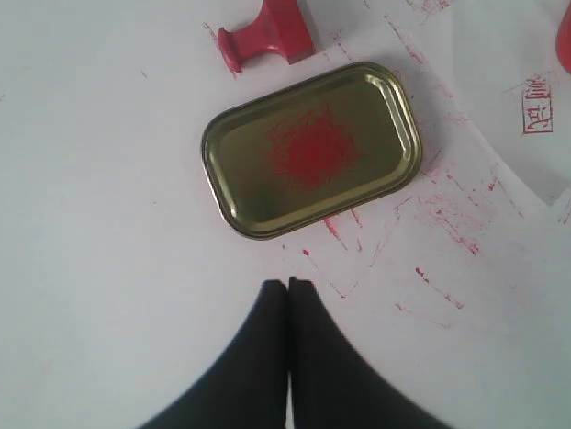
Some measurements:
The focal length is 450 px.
how far is it the stamp at pixel column 268, row 34 to the spot at column 132, row 271
Measure in mm. No need to be exact.
=> 171 mm
Work out how far the spot at column 336, row 160 is from the spot at column 235, row 40. Measure in mm. No need to be exact.
=> 98 mm
How far is the spot at column 336, row 160 from where the picture was taken in mm? No need to be exact.
=> 293 mm
Has the stamp at pixel column 268, row 34 got more than 600 mm of space between it and the camera?
=> no
depth from camera for the spot at column 210, row 151
Measure in mm. No need to be exact.
=> 285 mm
